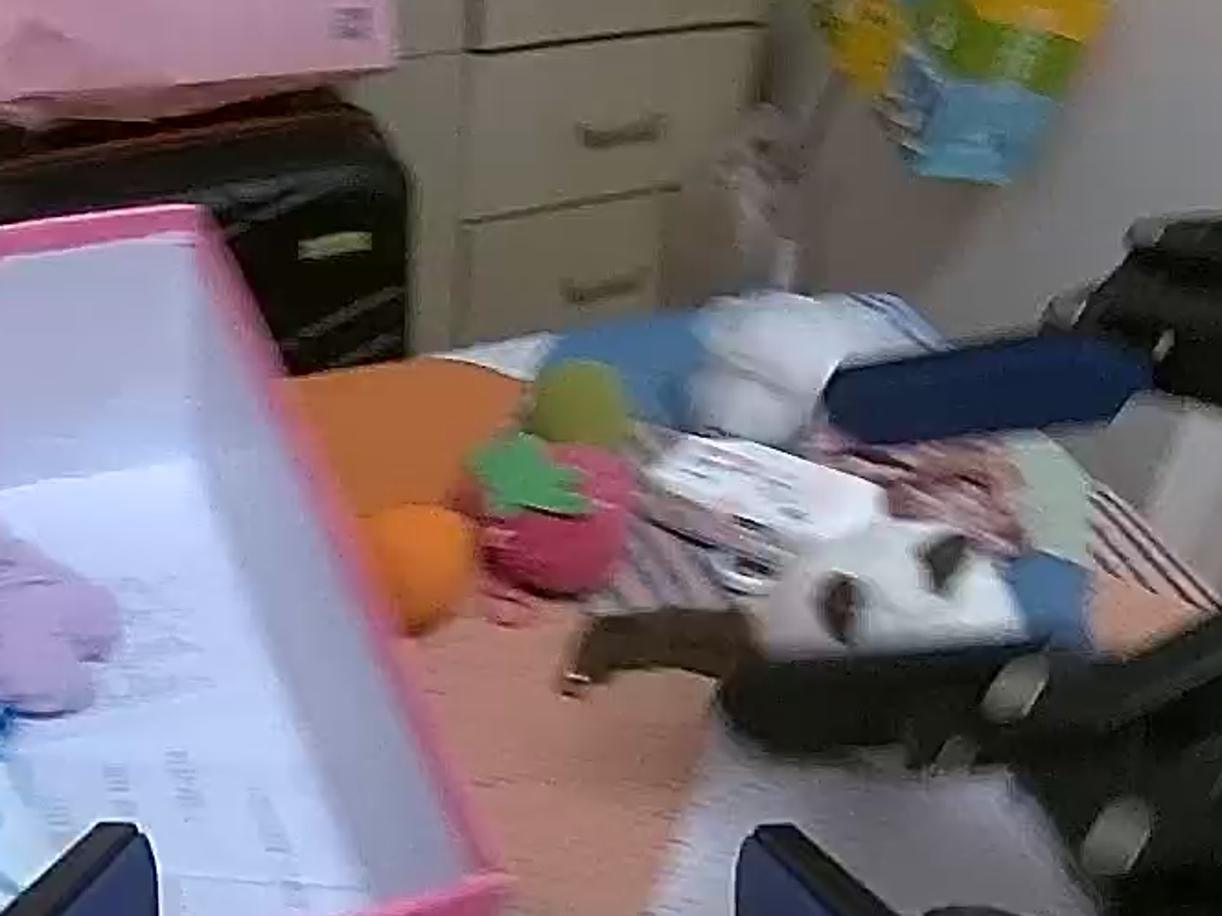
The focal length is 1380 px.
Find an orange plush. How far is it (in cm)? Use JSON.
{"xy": [418, 563], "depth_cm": 43.8}
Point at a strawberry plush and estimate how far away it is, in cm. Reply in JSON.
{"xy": [556, 508], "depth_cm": 45.2}
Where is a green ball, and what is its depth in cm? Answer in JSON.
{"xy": [575, 398], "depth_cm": 51.1}
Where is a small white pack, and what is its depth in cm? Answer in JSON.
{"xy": [740, 499], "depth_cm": 47.7}
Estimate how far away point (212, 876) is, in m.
0.372
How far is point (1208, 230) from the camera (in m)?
0.213
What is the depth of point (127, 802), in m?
0.390
